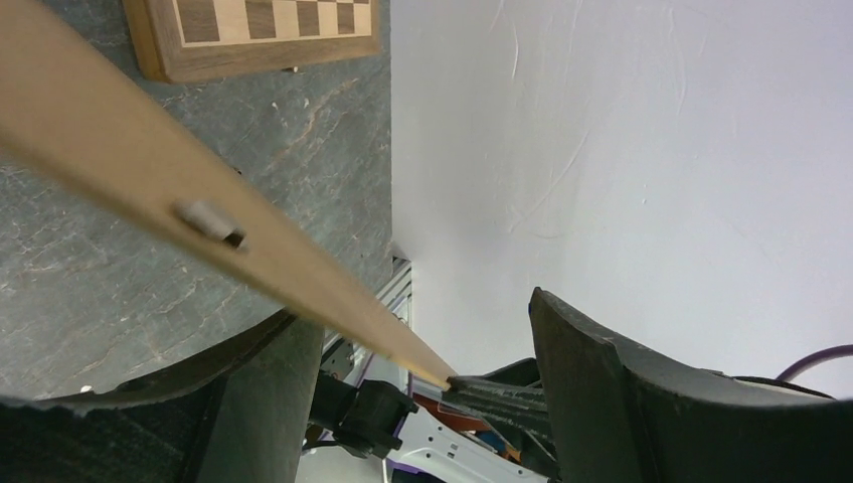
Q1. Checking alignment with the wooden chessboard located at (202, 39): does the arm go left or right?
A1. left

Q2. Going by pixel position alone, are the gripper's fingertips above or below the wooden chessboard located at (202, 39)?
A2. below

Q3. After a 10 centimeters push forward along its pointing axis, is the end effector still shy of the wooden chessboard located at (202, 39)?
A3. yes

